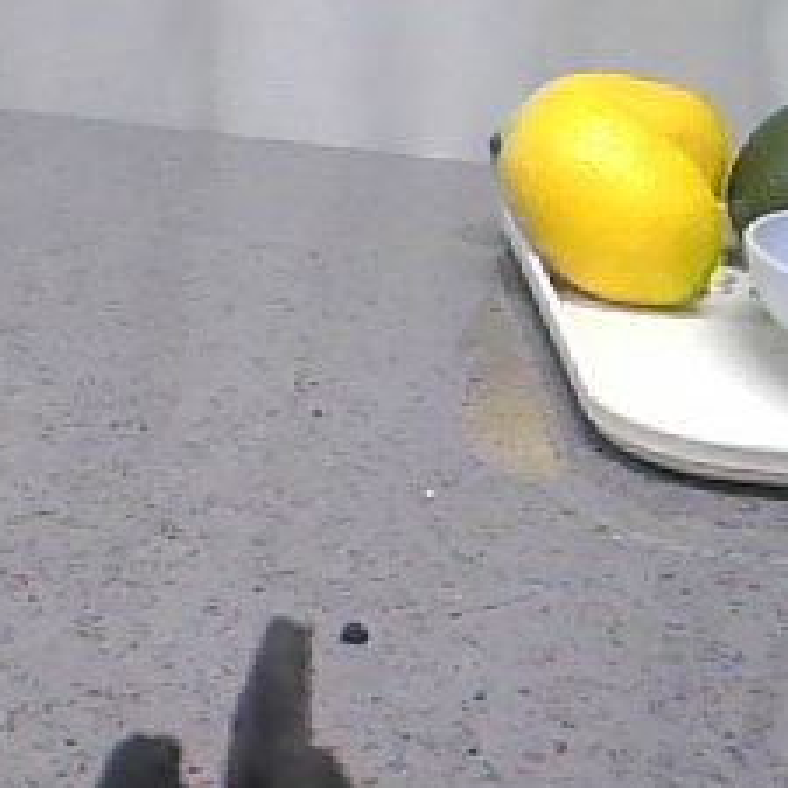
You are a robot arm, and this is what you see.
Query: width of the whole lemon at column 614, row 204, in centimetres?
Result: 5 centimetres.
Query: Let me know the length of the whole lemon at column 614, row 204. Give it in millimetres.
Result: 84 millimetres.
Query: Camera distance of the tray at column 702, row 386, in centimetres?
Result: 50 centimetres.
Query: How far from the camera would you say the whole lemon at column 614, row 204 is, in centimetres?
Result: 55 centimetres.
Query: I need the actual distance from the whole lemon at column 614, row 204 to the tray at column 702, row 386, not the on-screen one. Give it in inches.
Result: 3 inches.
